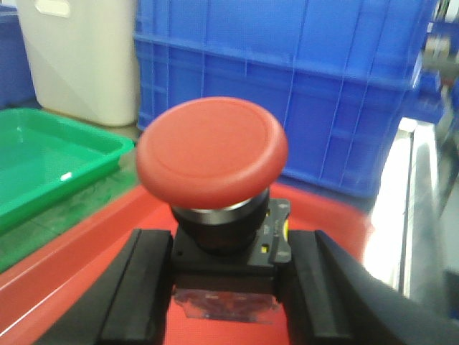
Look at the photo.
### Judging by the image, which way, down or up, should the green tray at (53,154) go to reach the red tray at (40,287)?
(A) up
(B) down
B

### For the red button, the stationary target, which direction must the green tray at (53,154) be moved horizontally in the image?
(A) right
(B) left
A

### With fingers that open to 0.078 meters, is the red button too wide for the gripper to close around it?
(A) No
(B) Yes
A

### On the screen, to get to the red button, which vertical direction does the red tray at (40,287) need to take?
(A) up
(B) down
A

